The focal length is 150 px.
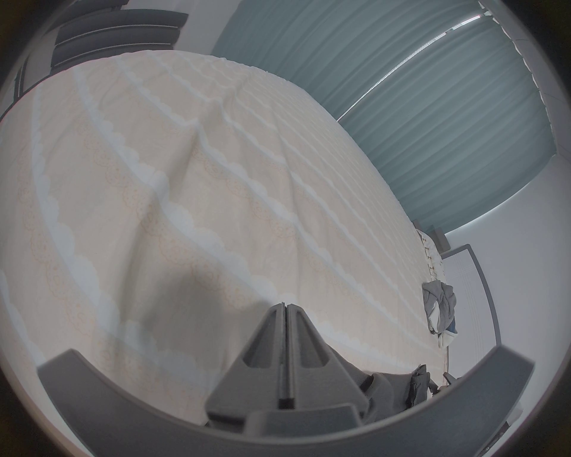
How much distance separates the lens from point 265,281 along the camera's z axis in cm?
12.2

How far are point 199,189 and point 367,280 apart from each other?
25.8 centimetres

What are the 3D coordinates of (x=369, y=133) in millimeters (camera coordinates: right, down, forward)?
(716, -804, 1074)

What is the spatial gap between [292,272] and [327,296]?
55 millimetres

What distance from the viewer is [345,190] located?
316mm

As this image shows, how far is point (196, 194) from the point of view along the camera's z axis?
11.5 cm

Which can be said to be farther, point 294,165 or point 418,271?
point 418,271

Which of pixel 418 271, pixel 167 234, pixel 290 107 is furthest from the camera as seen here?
pixel 418 271

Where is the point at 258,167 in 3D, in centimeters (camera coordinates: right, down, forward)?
(-3.1, -7.3, 17.5)

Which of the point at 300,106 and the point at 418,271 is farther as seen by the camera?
the point at 418,271

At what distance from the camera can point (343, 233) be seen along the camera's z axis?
0.231m

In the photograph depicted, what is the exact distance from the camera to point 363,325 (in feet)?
0.568

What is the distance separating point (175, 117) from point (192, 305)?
19.7cm

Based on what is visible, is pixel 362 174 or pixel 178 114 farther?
pixel 362 174

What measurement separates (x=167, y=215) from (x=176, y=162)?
0.050m

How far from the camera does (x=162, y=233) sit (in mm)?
88

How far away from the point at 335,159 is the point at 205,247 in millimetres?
391

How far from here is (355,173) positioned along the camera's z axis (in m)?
0.446

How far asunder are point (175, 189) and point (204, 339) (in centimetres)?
10.9

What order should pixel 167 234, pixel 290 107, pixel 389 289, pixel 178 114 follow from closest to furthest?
pixel 167 234
pixel 178 114
pixel 389 289
pixel 290 107

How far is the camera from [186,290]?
0.084 m

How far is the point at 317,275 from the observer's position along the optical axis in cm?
16.0

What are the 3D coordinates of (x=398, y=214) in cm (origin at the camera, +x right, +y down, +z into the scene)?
(59.3, -7.1, 68.7)
